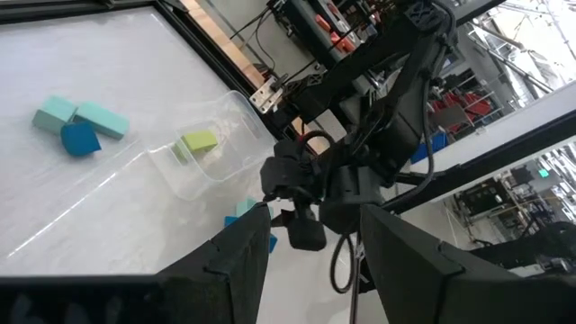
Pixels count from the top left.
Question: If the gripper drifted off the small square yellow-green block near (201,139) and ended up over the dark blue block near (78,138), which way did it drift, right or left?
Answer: Left

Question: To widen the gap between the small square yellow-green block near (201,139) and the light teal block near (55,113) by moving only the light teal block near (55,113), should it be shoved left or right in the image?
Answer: Left

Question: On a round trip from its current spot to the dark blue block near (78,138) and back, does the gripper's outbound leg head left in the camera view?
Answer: Yes

